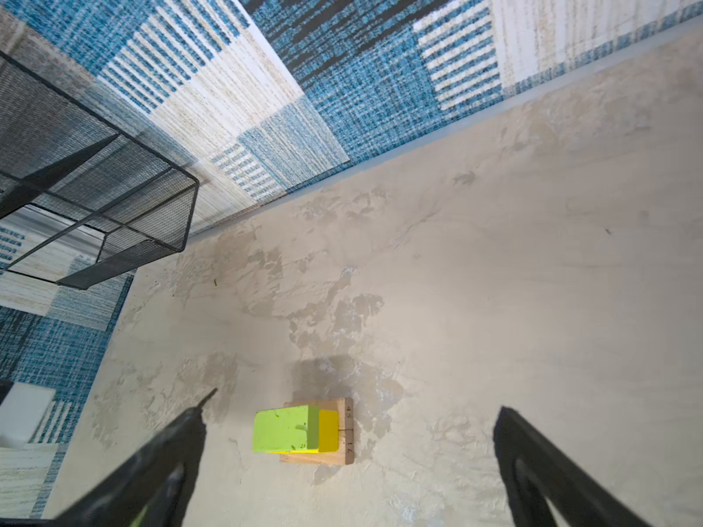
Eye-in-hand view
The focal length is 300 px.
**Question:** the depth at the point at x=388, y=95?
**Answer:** about 14.3in

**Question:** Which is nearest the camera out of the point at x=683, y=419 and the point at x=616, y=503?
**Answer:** the point at x=616, y=503

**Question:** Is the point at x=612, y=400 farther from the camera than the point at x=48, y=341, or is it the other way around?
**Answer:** the point at x=48, y=341

